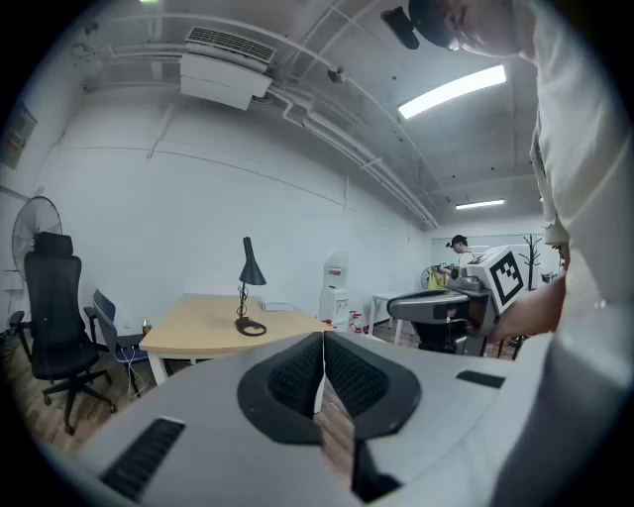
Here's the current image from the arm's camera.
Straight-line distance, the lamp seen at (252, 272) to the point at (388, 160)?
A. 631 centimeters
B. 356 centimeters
B.
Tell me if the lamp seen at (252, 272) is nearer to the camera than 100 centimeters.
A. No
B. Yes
B.
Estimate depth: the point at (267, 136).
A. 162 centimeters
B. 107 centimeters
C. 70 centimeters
A.
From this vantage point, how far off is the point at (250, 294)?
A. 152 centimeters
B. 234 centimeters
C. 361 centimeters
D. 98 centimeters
A.
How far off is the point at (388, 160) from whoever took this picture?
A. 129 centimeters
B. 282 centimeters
B.
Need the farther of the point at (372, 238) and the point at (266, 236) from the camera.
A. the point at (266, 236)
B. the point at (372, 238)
B.
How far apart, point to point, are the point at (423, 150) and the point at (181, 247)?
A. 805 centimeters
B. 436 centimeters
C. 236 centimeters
B.
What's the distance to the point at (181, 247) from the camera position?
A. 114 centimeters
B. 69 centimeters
A.
